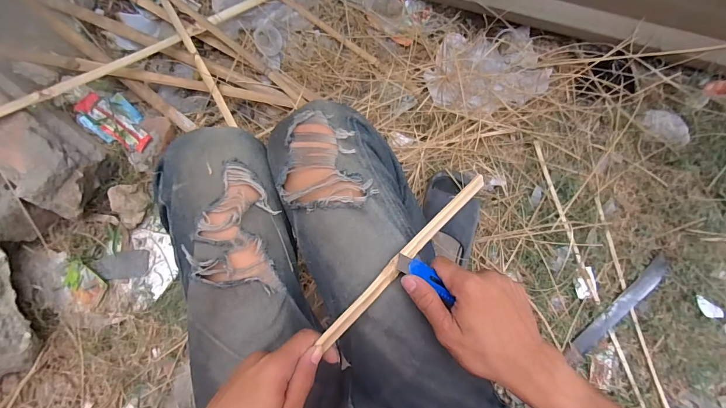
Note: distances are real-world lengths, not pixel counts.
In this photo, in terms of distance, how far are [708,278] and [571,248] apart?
0.283 m

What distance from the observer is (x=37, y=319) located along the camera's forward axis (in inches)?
28.68

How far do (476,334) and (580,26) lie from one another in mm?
831

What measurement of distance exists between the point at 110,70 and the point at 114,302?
0.510m

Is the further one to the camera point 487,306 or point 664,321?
point 664,321

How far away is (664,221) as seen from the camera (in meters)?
0.764

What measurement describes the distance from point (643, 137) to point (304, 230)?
85.1 cm

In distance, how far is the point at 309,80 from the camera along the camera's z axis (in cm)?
87.0

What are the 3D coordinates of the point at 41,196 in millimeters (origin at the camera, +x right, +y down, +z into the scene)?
(-620, -15, 684)

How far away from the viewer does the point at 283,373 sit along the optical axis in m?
0.311

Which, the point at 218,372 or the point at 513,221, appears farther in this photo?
the point at 513,221

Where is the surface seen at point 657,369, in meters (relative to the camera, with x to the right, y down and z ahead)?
(0.591, 0.333, 0.712)

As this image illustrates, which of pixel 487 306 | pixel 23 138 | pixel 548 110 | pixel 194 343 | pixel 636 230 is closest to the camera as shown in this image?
pixel 487 306

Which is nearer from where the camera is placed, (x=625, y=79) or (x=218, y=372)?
(x=218, y=372)

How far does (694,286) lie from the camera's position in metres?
0.736

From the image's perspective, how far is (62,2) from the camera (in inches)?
33.64

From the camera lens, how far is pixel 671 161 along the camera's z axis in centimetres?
78.1

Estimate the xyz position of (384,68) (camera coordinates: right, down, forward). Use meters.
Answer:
(0.054, -0.336, 0.879)

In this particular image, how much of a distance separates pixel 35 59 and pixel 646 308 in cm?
146.3

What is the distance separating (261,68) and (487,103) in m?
0.541

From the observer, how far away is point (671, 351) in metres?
0.711

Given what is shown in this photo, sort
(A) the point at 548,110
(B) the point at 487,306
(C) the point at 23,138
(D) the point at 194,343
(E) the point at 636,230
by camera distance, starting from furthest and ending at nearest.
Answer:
(A) the point at 548,110
(E) the point at 636,230
(C) the point at 23,138
(D) the point at 194,343
(B) the point at 487,306

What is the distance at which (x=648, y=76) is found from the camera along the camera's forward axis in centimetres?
82.3
